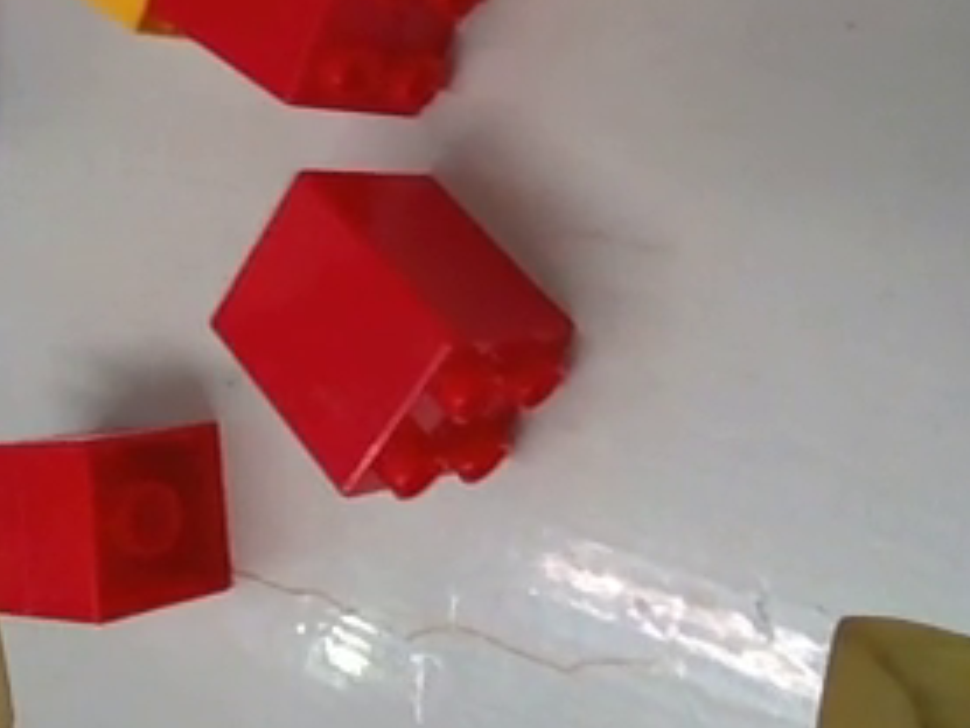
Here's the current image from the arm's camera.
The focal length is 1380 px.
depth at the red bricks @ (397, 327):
0.19 metres
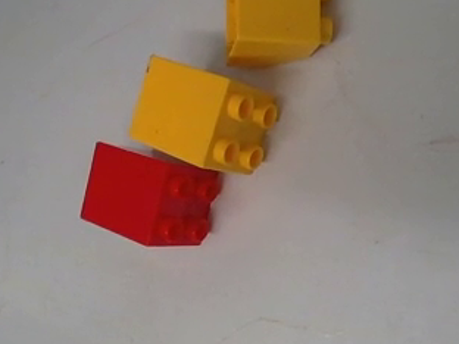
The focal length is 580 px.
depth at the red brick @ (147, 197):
0.21 metres
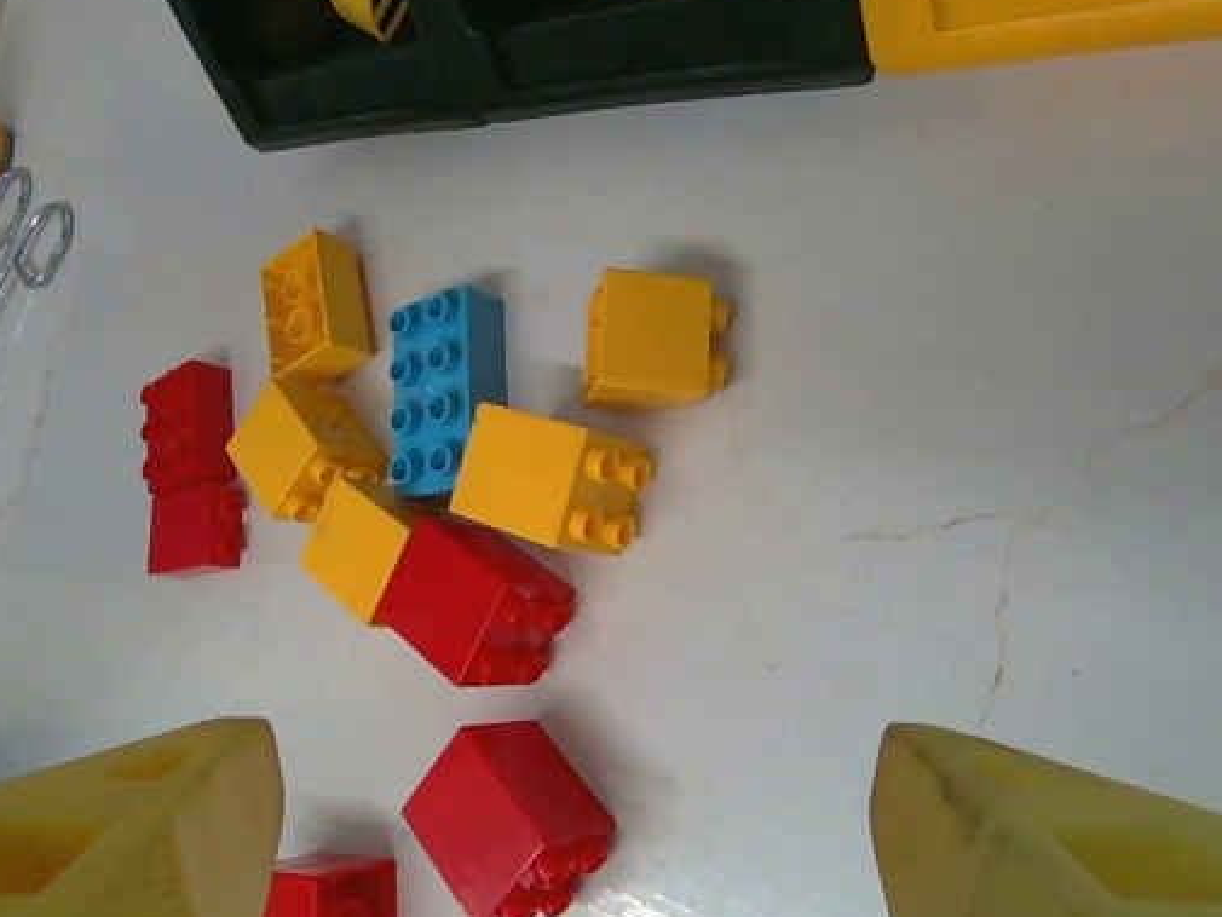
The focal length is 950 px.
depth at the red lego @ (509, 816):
0.23 metres
